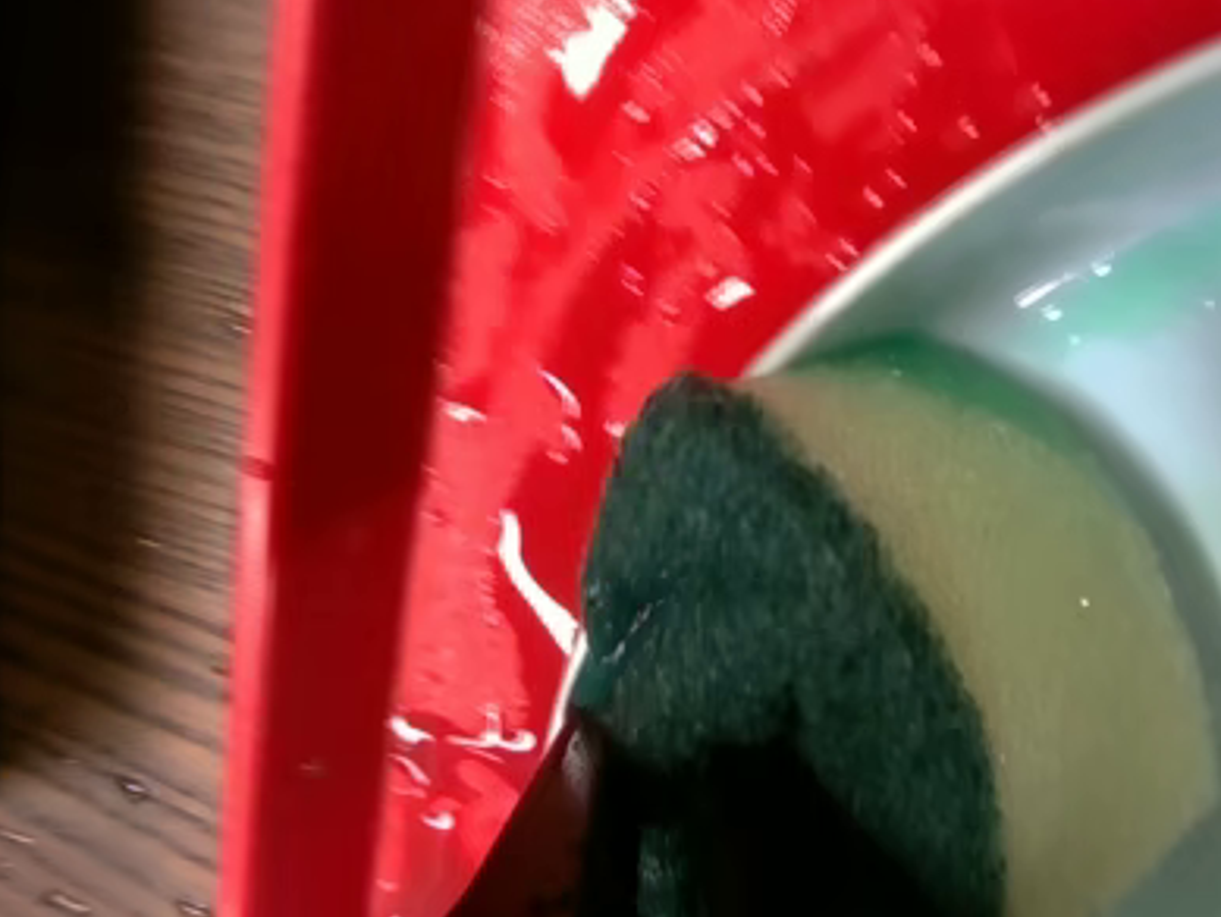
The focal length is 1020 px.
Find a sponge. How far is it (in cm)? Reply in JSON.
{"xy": [889, 676], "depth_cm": 7.5}
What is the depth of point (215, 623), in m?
0.134
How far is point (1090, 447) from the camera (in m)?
0.093
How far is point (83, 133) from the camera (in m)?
0.120
